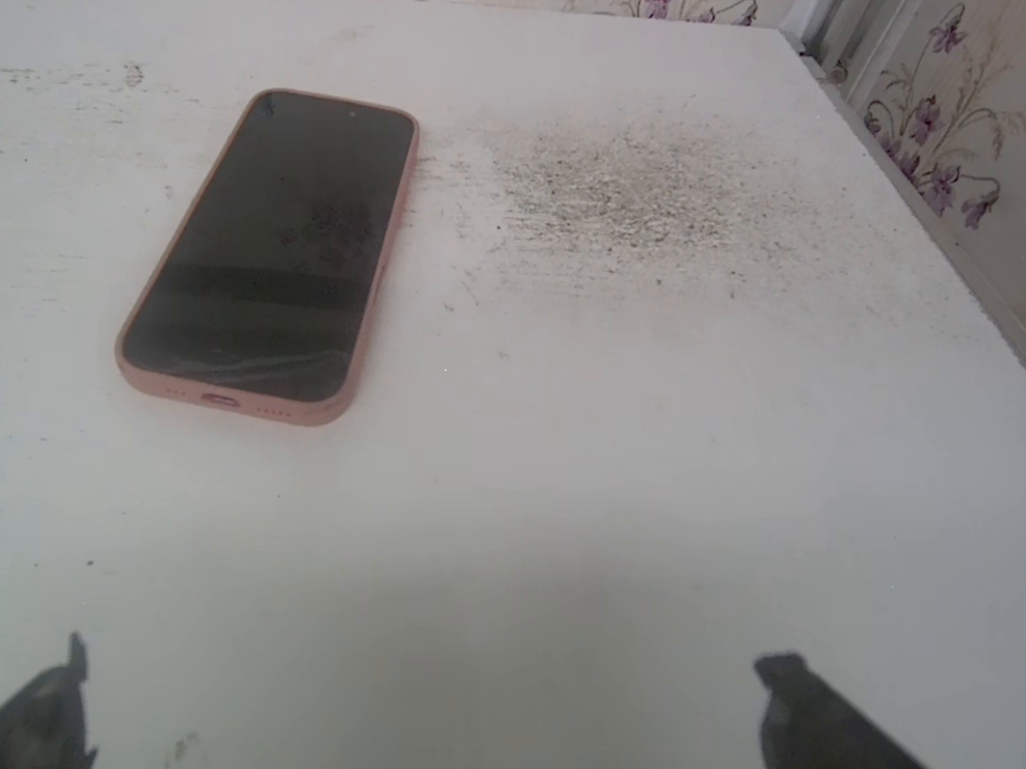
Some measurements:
the black phone near column 249, row 321 range from camera = 23cm
the pink-cased phone near column 187, row 390 camera depth = 21cm
